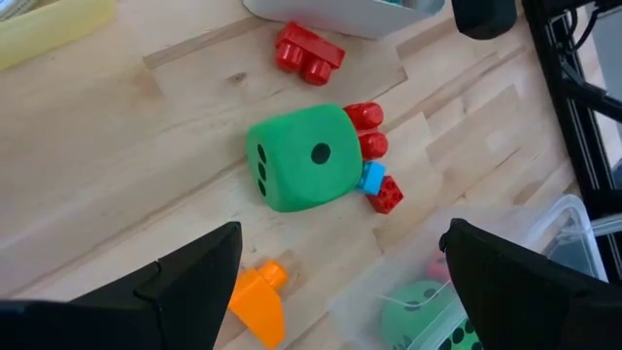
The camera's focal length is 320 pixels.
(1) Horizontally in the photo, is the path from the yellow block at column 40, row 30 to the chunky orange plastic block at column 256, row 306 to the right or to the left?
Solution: right
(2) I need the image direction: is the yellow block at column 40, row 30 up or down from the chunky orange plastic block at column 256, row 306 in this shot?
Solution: up
